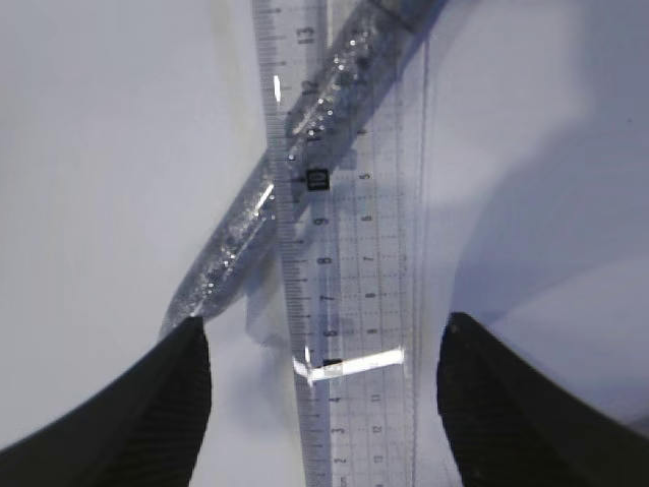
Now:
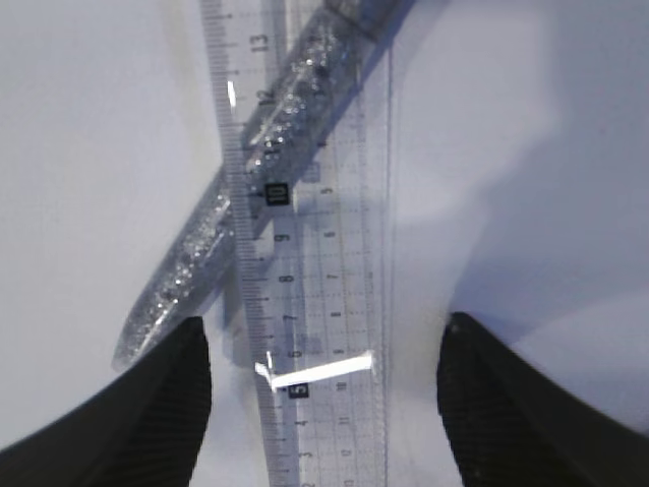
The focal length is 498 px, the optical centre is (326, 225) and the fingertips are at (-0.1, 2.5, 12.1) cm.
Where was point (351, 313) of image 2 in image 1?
[384, 295]
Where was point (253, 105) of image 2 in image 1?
[298, 94]
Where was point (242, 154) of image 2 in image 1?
[286, 141]
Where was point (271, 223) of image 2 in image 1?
[311, 207]
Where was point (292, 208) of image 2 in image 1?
[331, 193]
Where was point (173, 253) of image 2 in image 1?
[218, 236]
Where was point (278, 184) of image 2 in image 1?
[318, 170]
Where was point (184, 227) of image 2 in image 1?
[229, 211]
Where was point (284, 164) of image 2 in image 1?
[325, 150]
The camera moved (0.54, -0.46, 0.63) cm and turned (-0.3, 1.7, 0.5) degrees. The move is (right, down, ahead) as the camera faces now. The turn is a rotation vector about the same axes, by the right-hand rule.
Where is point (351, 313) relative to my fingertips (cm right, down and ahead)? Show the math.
In image 1: (384, 295)
Lens distortion: small
Corrected for the turn = (384, 295) rotated by (0.3, -1.7, -0.5) degrees = (370, 292)
Disparity in y = 292 − 313 = -21 px
Pixels from centre = 292 − 225 = 67 px
Depth = (focal length × move down − pixels from centre × move ahead) / disparity = (498 × (-0.46) − 67 × 0.63) / (-21) = (-229.08 − 42.21) / (-21) = -271.29 / (-21) = 12.9 cm
Right of the camera = (x − centre x) × depth / focal length = (351 − 326) × 12.9 / 498 = 0.6 cm
Down from the camera = (y − centre y) × depth / focal length = (313 − 225) × 12.9 / 498 = 2.3 cm
Offset = (right, down, depth) − fingertips = (0.6, 2.3, 12.9) − (-0.1, 2.5, 12.1) = (0.7, -0.2, 0.8) cm
Between the fingers? maybe
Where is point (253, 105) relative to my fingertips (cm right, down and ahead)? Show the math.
In image 1: (298, 94)
Lens distortion: small
Corrected for the turn = (298, 94) rotated by (0.3, -1.7, -0.5) degrees = (282, 91)
Disparity in x = 282 − 253 = 29 px
Pixels from centre = 282 − 326 = -44 px
Depth = (focal length × move right − pixels from centre × move ahead) / disparity = (498 × 0.54 − (-44) × 0.63) / 29 = (268.92 − (-27.72)) / 29 = 296.64 / 29 = 10.2 cm
Right of the camera = (x − centre x) × depth / focal length = (253 − 326) × 10.2 / 498 = -1.5 cm
Down from the camera = (y − centre y) × depth / focal length = (105 − 225) × 10.2 / 498 = -2.5 cm
Offset = (right, down, depth) − fingertips = (-1.5, -2.5, 10.2) − (-0.1, 2.5, 12.1) = (-1.4, -5.0, -1.9) cm
Between the fingers? no
